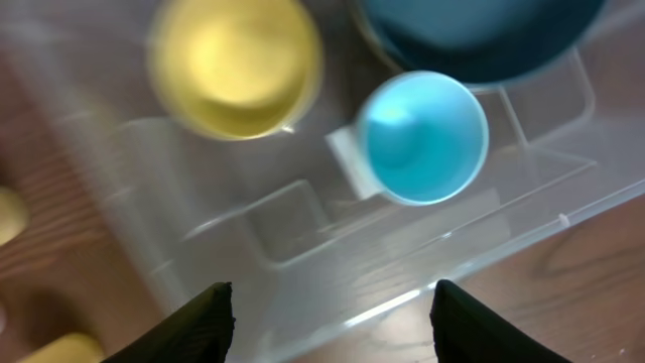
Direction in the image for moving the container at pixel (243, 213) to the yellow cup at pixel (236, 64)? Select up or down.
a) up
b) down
a
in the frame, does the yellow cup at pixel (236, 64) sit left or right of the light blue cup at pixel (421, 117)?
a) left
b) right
a
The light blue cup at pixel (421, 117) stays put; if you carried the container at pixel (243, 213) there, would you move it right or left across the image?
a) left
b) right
b
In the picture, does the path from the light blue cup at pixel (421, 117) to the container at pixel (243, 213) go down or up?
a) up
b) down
b
